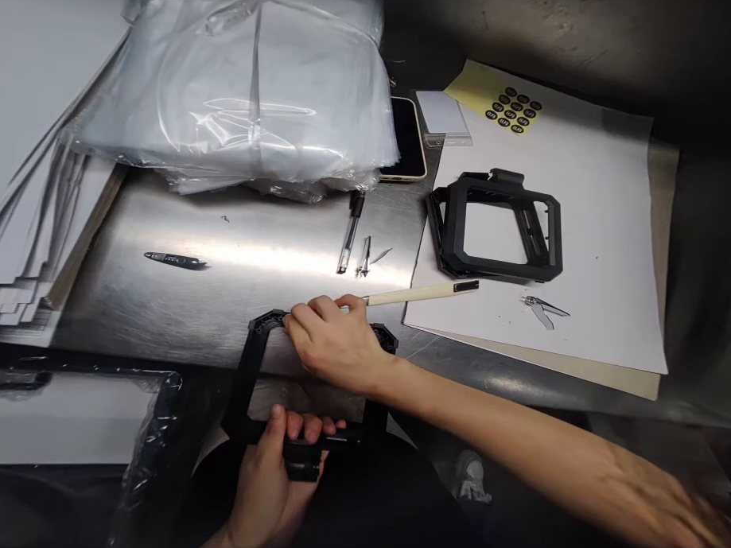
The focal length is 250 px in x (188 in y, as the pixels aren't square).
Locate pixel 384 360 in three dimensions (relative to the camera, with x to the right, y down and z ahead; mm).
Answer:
(14, 93, 218)

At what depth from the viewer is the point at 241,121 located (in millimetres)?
173

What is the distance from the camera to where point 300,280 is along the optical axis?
250 mm

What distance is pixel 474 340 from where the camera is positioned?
30.7cm

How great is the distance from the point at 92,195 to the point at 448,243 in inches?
13.41

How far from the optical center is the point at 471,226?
481 mm

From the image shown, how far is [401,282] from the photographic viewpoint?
288 mm

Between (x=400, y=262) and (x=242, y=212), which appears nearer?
(x=242, y=212)

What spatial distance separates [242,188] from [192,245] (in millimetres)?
98

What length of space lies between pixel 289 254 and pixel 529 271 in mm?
256

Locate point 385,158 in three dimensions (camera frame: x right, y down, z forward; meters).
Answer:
(0.018, -0.145, 0.242)

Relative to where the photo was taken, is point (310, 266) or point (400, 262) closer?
point (310, 266)

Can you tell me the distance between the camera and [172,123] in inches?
6.28

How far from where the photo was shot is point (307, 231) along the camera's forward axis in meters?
0.263

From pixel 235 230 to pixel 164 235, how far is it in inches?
2.70

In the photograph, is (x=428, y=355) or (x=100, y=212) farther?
(x=428, y=355)

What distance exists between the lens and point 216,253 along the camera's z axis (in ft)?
0.740

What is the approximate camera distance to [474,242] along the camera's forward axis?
45.1 centimetres

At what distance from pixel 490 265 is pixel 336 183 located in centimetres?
19.5

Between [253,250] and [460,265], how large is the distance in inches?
8.45

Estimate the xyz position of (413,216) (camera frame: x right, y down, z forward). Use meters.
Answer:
(0.053, -0.089, 0.307)
